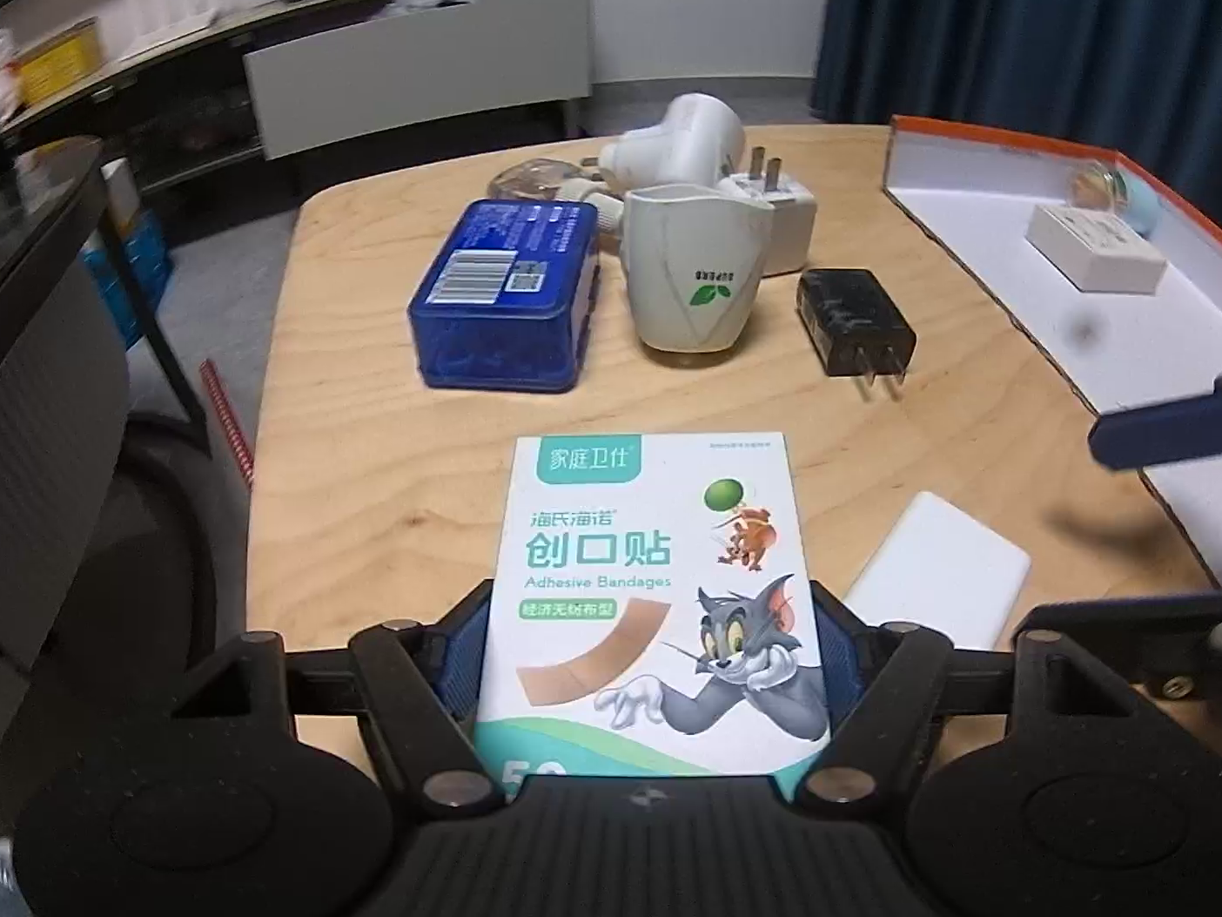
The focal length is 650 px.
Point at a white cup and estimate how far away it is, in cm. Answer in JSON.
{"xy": [696, 246], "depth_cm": 19.7}
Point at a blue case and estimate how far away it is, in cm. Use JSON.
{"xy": [503, 305], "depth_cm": 19.7}
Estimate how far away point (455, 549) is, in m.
0.174
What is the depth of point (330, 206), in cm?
32.3
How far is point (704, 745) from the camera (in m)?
0.100
